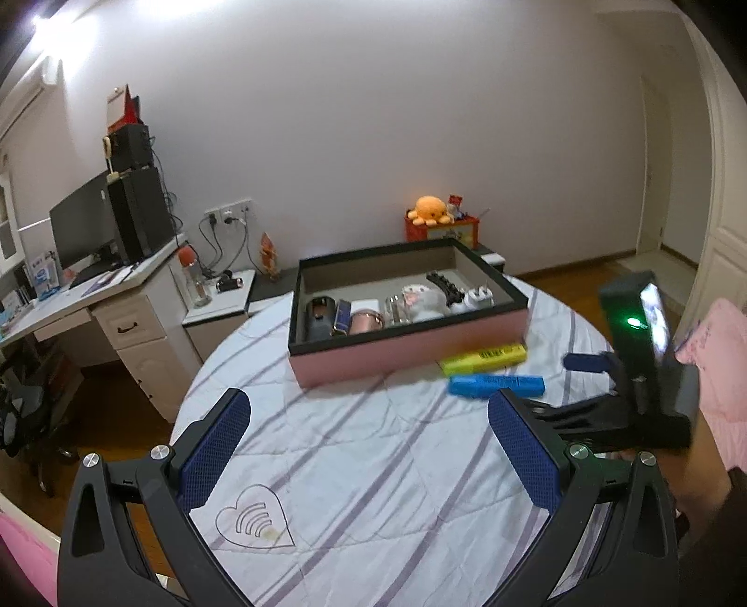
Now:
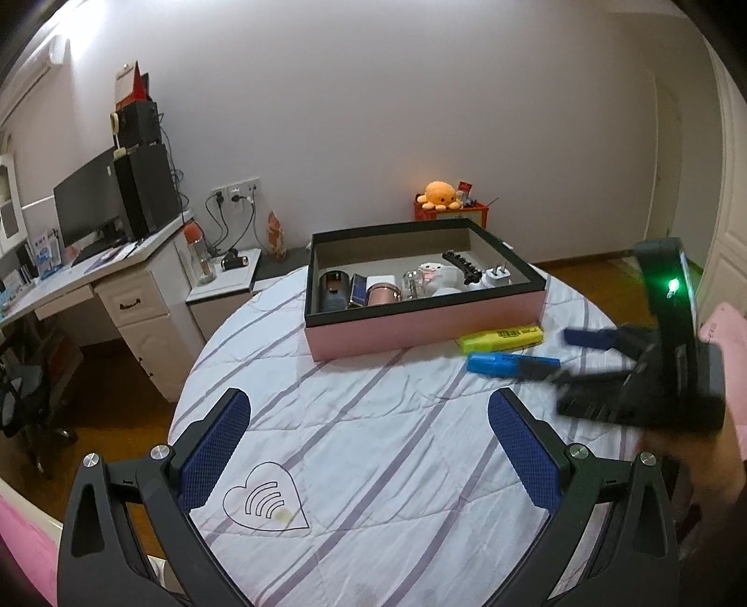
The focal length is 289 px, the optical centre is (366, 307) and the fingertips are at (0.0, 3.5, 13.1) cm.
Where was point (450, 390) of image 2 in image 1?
[430, 414]
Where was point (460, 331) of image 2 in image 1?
[442, 354]
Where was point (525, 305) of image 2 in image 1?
[508, 324]
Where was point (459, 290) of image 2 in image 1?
[441, 314]
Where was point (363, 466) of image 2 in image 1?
[346, 488]
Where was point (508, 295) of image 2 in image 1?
[490, 316]
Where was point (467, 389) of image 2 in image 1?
[447, 411]
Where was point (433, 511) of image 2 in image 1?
[411, 531]
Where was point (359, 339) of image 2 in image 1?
[343, 365]
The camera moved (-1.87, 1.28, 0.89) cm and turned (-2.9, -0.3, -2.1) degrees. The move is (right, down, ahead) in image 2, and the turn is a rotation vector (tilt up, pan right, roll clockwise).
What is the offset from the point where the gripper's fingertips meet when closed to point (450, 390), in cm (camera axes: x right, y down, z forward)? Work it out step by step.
Same point in image 1: (430, 414)
Lens distortion: small
Without the rotation = (430, 414) rotated by (2.9, 0.3, 2.1) degrees = (427, 400)
Parallax in x = 427 − 450 = -23 px
Pixels from centre = 427 − 366 = 61 px
Depth = (focal length × move right − pixels from centre × move ahead) ÷ parallax = (289 × (-1.87) − 61 × 0.89) ÷ (-23) = (-540.43 − 54.29) ÷ (-23) = -594.72 ÷ (-23) = 25.9 cm
Right of the camera ≈ 8.0 cm
Down from the camera ≈ 7.9 cm
Offset = (right, down, depth) − fingertips = (8.0, 7.9, 25.9) − (0.0, 3.5, 13.1) = (8.0, 4.4, 12.8) cm
Between the fingers? no
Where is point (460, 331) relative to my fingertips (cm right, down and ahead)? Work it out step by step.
Same point in image 1: (442, 354)
Lens distortion: too large to triangulate
Depth ≈ 30.8 cm
Right of the camera ≈ 10.4 cm
Down from the camera ≈ 2.7 cm
Offset = (right, down, depth) − fingertips = (10.4, 2.7, 30.8) − (0.0, 3.5, 13.1) = (10.4, -0.8, 17.7) cm
Between the fingers? no
